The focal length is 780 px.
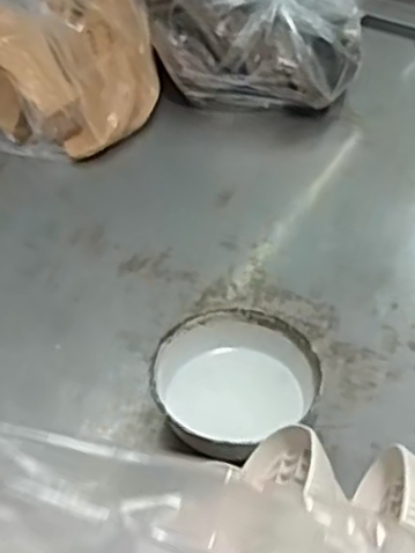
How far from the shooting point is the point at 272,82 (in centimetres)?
103.1

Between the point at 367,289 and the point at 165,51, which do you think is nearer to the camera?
the point at 367,289

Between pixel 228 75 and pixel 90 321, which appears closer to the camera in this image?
pixel 90 321

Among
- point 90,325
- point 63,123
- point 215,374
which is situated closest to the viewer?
point 215,374

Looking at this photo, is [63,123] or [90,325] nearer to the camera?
[90,325]

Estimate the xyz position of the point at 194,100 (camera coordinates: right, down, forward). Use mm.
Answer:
(-17, -244, 1088)

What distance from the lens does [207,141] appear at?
1.046 meters

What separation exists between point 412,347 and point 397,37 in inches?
23.15

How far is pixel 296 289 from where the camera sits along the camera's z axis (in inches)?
33.16

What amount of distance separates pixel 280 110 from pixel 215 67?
0.346ft

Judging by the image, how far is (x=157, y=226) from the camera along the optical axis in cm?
92.1

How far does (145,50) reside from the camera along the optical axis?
1049 millimetres

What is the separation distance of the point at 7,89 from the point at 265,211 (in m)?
0.396

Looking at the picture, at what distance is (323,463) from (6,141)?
0.700m

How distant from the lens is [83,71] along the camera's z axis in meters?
1.048

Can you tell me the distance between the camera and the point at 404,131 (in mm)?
1047

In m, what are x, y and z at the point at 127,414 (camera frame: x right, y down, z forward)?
(-0.076, 0.131, 0.739)

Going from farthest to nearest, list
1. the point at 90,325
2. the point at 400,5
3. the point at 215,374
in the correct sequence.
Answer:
the point at 400,5
the point at 90,325
the point at 215,374

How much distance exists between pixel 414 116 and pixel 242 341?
1.669ft

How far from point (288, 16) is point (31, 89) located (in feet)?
1.137

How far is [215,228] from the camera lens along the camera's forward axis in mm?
919

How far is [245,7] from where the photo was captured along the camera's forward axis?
1.037m

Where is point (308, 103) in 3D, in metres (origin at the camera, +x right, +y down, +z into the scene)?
(0.134, -0.230, 1.041)
